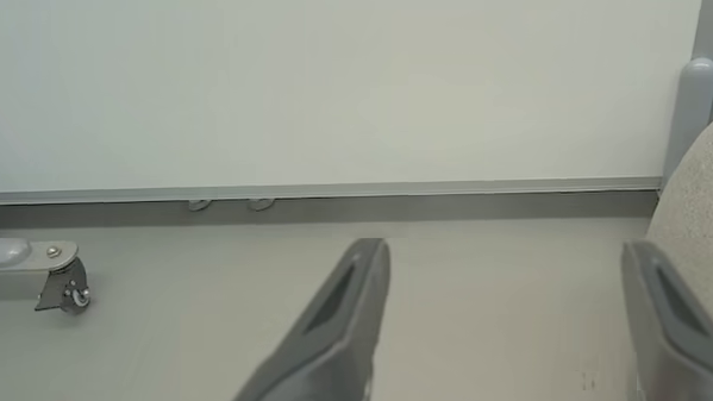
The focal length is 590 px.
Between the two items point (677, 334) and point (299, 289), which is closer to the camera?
point (677, 334)

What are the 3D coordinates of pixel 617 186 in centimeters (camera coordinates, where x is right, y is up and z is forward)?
(32.5, 1.8, 69.2)

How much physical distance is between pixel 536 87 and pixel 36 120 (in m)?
0.598

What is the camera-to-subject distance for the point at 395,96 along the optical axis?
2.217 ft

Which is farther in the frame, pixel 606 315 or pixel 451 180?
pixel 451 180

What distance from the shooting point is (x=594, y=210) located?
29.66 inches

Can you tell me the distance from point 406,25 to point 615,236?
14.58 inches

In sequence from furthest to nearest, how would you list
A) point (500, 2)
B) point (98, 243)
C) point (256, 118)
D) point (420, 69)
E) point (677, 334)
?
point (98, 243) > point (256, 118) > point (420, 69) > point (500, 2) > point (677, 334)

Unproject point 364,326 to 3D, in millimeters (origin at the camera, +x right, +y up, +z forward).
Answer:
(2, -20, 95)

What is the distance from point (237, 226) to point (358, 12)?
373mm

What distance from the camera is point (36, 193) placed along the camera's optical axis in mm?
872

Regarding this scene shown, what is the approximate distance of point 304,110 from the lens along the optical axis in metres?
0.710

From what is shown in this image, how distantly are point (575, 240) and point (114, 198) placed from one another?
60.9 cm

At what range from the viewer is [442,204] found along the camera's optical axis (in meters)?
0.823

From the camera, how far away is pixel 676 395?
0.074 metres

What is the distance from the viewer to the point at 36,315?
31.34 inches

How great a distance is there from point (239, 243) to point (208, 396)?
0.238 meters

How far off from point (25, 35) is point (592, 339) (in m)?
0.701

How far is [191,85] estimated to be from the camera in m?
0.719

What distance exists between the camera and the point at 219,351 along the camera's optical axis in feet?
2.273

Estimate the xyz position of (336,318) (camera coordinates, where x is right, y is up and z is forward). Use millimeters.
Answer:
(-3, -18, 92)

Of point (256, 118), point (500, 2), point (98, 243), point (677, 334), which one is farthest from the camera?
point (98, 243)

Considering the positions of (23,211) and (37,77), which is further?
(23,211)
